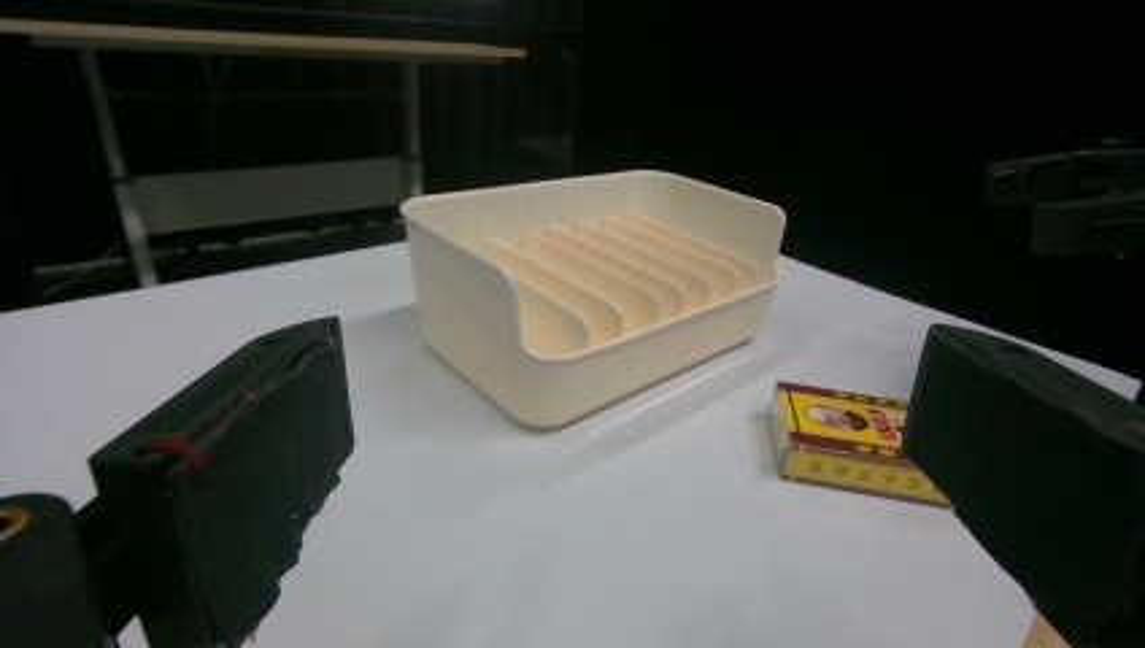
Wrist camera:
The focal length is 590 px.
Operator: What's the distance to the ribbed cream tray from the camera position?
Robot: In this image, the depth of the ribbed cream tray is roughly 0.356 metres.
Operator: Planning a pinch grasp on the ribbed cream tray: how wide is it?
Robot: The ribbed cream tray is approximately 0.241 metres in width.
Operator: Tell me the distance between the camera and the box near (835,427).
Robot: From the lens, the box near (835,427) is about 0.298 metres away.
